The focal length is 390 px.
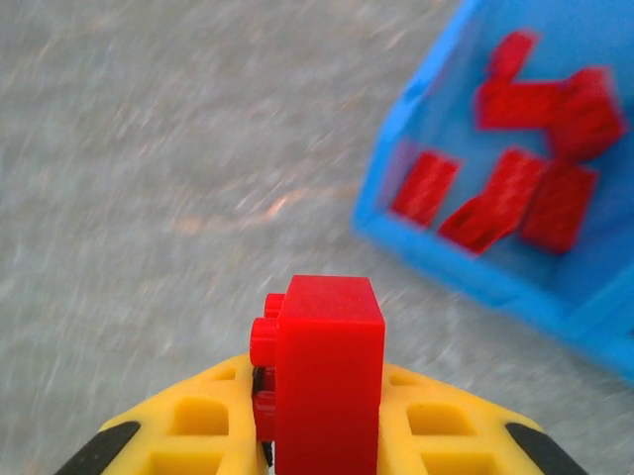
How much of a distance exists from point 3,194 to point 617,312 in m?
0.483

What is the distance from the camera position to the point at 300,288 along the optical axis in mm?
81

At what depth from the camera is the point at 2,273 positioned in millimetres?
330

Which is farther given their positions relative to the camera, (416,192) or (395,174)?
(416,192)

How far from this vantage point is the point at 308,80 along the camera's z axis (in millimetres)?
366

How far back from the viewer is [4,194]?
35.7 centimetres

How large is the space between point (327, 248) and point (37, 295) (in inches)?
9.66

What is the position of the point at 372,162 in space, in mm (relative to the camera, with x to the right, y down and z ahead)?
(30, -42, 227)

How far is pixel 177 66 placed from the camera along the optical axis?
0.388 m

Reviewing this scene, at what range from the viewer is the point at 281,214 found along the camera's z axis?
0.323 meters

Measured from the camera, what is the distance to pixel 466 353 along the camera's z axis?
27.4cm

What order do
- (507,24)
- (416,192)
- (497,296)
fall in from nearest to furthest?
(497,296)
(416,192)
(507,24)

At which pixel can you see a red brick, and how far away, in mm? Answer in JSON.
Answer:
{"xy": [327, 346], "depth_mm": 63}

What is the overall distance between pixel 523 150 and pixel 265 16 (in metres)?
0.286

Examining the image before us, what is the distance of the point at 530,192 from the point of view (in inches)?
11.22

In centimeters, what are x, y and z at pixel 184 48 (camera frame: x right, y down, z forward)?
(-14.0, -19.1, 39.5)

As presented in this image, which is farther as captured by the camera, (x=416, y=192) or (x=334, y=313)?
(x=416, y=192)

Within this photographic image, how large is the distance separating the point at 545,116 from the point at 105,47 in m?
0.432
